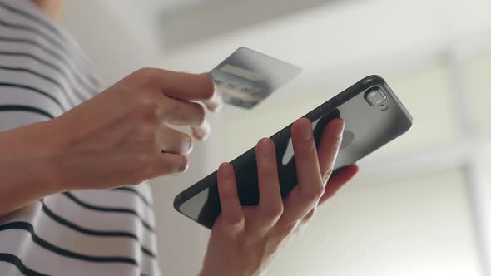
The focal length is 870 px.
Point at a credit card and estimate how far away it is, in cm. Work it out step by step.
Position in the image: (250, 77)
Opposite edges: (215, 83), (300, 69)
Span in the image = √((300 - 215)² + (83 - 69)²) = 86 px
True span ≈ 5.5 cm
Distance = focal length · true span / span in the image = 870 · 5.5 / 86 = 55.6 cm
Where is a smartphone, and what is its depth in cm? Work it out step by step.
Position in the image: (357, 142)
Opposite edges: (181, 212), (399, 101)
Span in the image = √((399 - 181)² + (212 - 101)²) = 245 px
True span ≈ 15.1 cm
Distance = focal length · true span / span in the image = 870 · 15.1 / 245 = 53.6 cm
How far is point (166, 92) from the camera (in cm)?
47.0
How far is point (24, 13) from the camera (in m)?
0.63
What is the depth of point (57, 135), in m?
0.45
